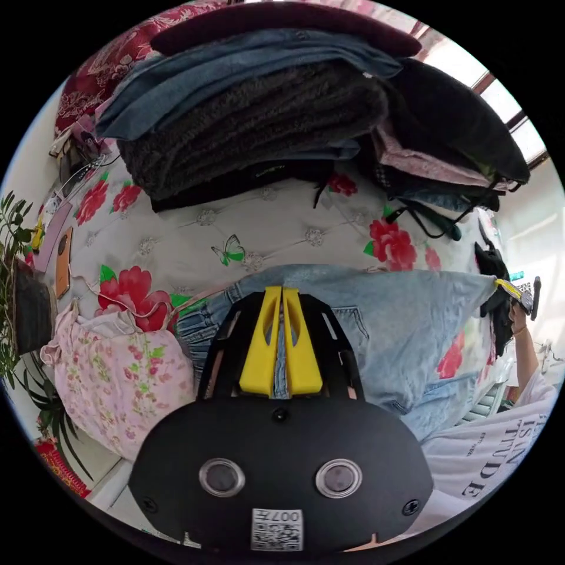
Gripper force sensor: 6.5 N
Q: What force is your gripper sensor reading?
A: 6.5 N
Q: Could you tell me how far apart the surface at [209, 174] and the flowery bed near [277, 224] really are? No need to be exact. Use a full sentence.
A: In the real scene, the surface at [209, 174] and the flowery bed near [277, 224] are separated by 171 millimetres, point to point.
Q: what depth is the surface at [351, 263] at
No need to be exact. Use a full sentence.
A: Relative to the camera, the surface at [351, 263] sits at a depth of 355 millimetres.
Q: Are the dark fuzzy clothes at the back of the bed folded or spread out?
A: Folded in a stack
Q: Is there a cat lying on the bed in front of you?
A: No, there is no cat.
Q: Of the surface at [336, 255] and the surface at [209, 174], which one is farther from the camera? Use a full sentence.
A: Ranking the surface at [209, 174] and the surface at [336, 255] by depth, the farther comes out as the surface at [336, 255].
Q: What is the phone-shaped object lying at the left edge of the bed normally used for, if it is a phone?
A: A phone is normally used for making calls and sending messages.
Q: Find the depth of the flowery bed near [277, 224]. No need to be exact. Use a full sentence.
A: Along the camera's viewing axis, the flowery bed near [277, 224] is 335 millimetres out.
